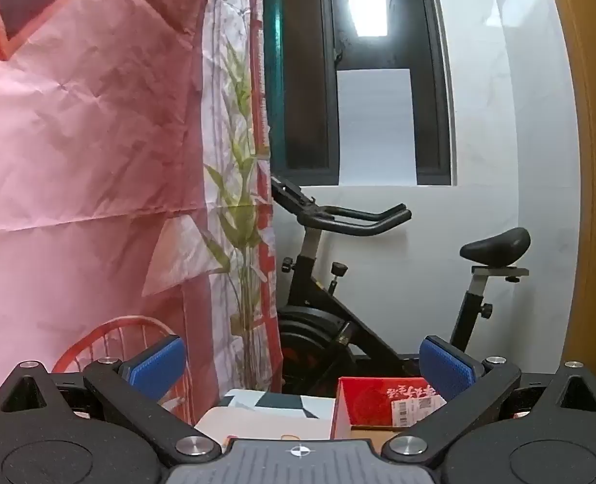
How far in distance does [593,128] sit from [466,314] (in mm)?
726

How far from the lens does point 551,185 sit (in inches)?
37.48

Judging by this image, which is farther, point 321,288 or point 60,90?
point 321,288

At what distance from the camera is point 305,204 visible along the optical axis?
114.9 cm

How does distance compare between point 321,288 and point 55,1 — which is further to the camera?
point 321,288

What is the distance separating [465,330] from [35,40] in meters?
1.312

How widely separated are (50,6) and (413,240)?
1.379 metres

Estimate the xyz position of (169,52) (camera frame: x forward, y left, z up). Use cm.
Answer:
(55.7, 23.2, 34.4)

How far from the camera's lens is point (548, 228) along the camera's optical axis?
988mm

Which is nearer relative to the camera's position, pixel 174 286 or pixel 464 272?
pixel 174 286

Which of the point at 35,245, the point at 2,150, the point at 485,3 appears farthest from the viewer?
the point at 485,3

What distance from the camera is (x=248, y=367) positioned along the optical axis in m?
0.940

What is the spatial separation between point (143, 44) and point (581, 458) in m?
0.642

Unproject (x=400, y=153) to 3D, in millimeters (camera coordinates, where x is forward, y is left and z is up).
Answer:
(1506, -446, 389)

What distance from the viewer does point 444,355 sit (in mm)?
112

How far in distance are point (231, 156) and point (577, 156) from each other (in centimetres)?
92.1

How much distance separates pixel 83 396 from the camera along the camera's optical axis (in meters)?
0.081

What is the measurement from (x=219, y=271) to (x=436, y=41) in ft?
4.622

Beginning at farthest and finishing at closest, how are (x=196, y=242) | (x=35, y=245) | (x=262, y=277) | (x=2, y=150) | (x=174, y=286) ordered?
(x=262, y=277)
(x=196, y=242)
(x=174, y=286)
(x=35, y=245)
(x=2, y=150)

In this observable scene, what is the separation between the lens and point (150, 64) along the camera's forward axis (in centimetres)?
50.9

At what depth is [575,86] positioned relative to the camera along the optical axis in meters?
0.675

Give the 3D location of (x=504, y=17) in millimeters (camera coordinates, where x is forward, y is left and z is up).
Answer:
(1118, -861, 959)

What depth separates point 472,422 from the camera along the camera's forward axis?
6.4cm
